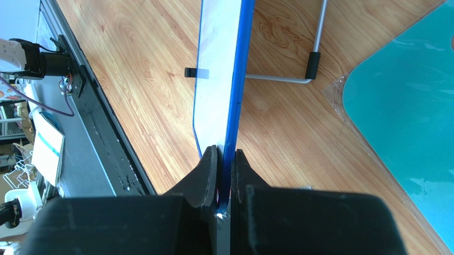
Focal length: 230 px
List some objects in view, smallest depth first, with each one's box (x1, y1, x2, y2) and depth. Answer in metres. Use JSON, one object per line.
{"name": "teal plastic mat", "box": [343, 0, 454, 251], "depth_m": 0.191}
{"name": "grey metal wire stand", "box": [245, 0, 328, 84], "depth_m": 0.229}
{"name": "white notebook", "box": [32, 113, 65, 186], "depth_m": 0.830}

